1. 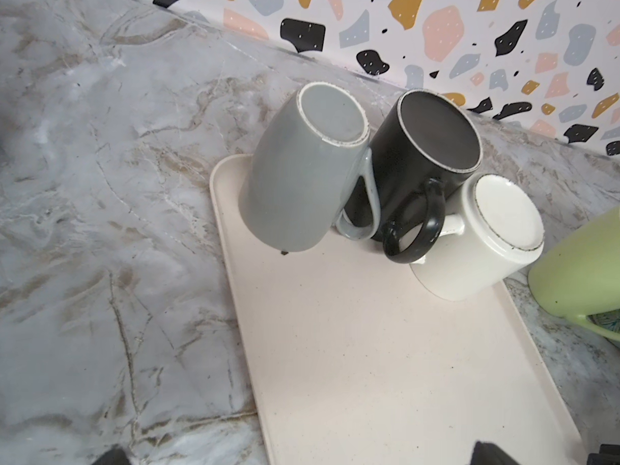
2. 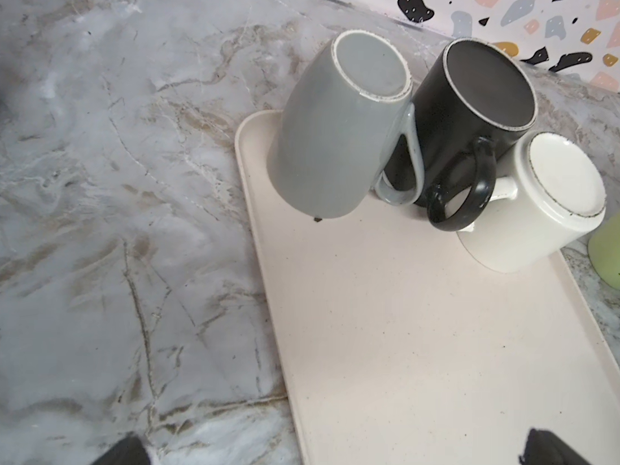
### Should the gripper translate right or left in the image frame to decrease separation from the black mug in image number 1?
Right

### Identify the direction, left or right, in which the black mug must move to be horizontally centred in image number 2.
Left

